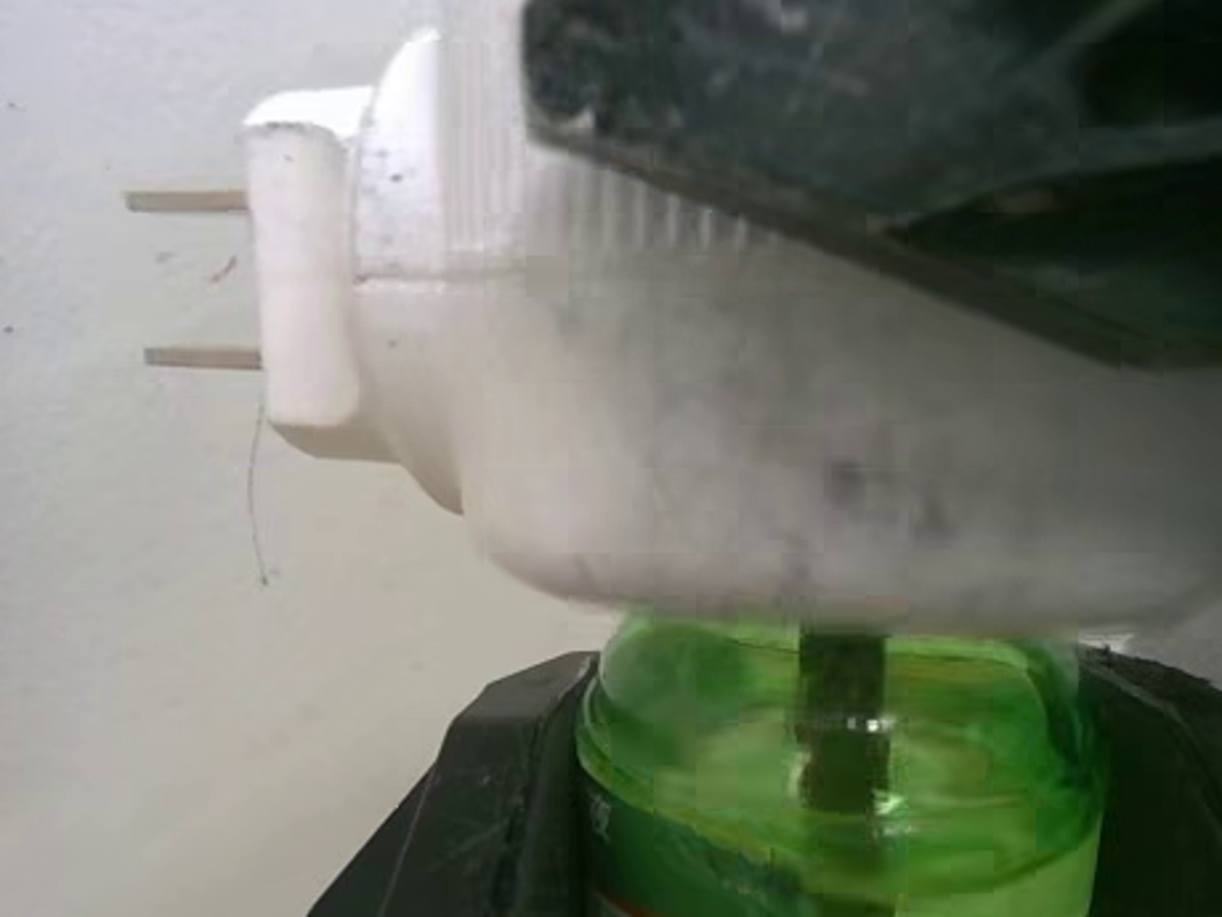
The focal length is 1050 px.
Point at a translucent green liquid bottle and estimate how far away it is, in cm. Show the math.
Position in the image: (848, 822)
Edge pixels: (590, 873), (1088, 903)
Size in the image = √((1088 − 590)² + (903 − 873)²) = 499 px
Real size ≈ 3.6 cm
Distance = focal length × real size ÷ size in the image = 1050 × 3.6 ÷ 499 = 7.6 cm
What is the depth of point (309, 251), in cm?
6.4
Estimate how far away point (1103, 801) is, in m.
0.076
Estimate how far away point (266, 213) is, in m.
0.065
